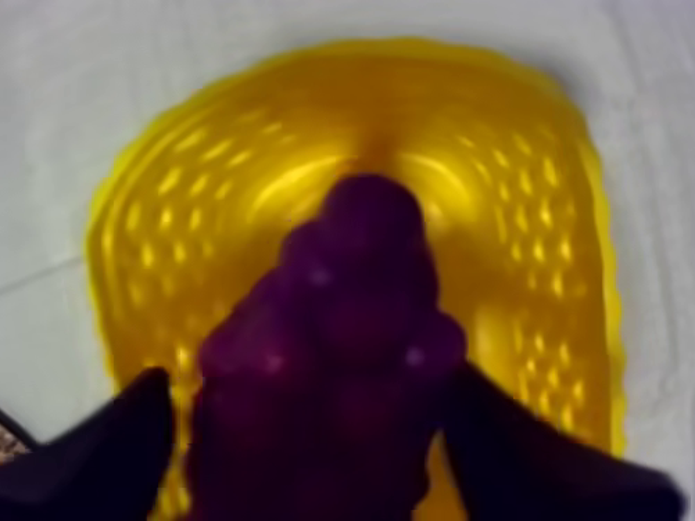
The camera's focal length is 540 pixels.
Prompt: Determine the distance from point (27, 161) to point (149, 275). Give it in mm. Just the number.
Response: 169

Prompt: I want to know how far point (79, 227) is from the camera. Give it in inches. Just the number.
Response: 11.2

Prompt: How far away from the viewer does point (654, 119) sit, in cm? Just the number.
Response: 25.0

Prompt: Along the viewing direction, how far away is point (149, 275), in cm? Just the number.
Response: 19.2

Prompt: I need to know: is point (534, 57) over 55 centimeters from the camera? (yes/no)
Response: no

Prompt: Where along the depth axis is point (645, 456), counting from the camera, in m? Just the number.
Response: 0.262

